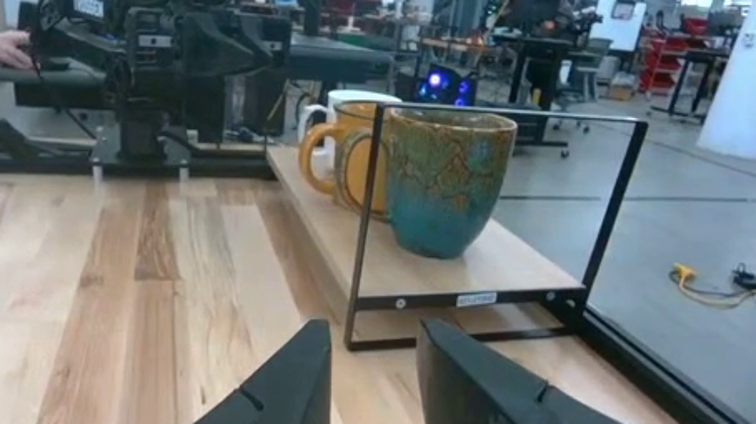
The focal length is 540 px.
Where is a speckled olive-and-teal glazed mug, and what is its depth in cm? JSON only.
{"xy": [447, 145], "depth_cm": 40.4}
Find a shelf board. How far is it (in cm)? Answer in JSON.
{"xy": [503, 266], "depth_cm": 46.0}
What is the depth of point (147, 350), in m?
0.38
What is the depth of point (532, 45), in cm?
456.8
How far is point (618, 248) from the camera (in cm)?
309.1
